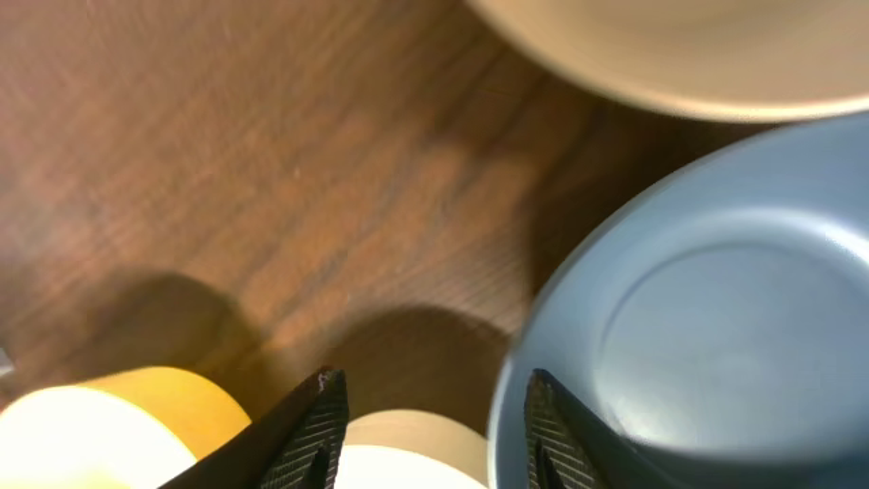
What's the fingertip-to-target distance if the target is the yellow cup @ (113, 432)?
A. 30 centimetres
B. 15 centimetres
C. 7 centimetres
=> B.
